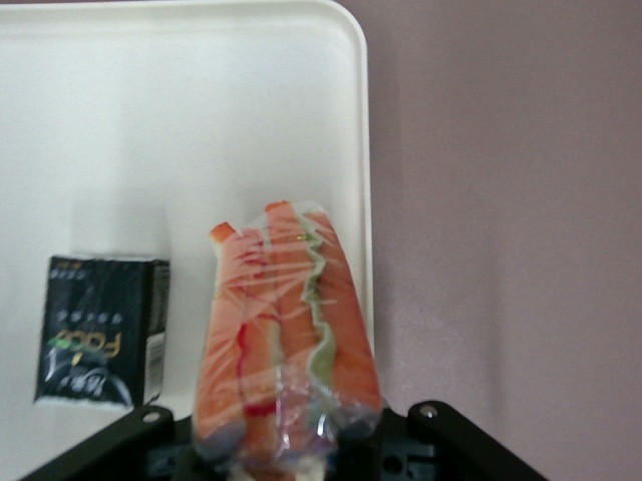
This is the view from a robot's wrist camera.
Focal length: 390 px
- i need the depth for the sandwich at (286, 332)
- ~9.6cm
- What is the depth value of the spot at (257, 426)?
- ~8.3cm
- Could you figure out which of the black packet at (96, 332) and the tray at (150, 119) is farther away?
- the tray
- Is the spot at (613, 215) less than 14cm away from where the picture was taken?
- no
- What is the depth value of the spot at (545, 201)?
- ~21.6cm
